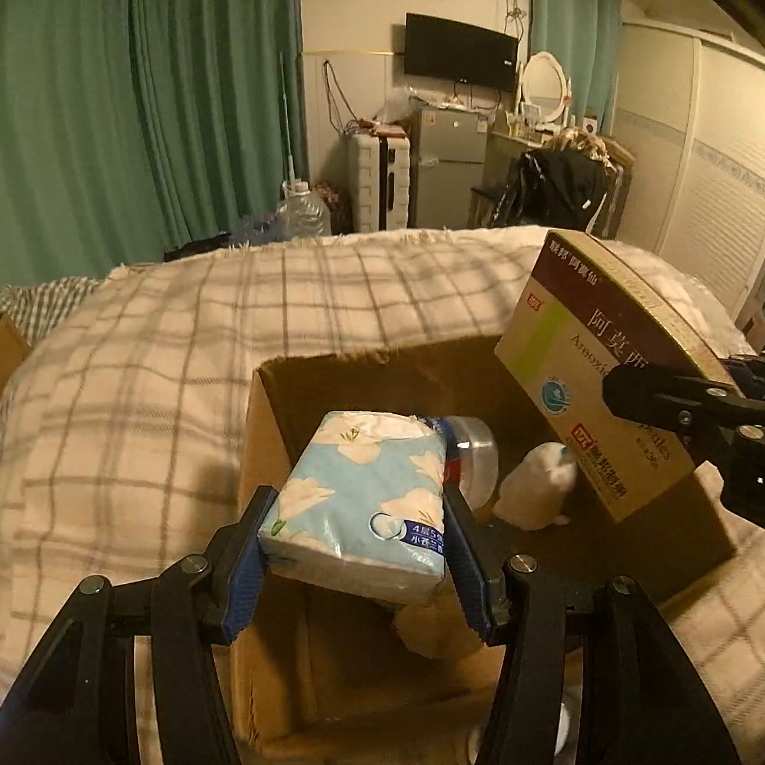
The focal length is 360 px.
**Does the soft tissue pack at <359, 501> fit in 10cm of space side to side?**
Yes

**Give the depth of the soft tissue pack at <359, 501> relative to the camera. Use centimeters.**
Around 9.8cm

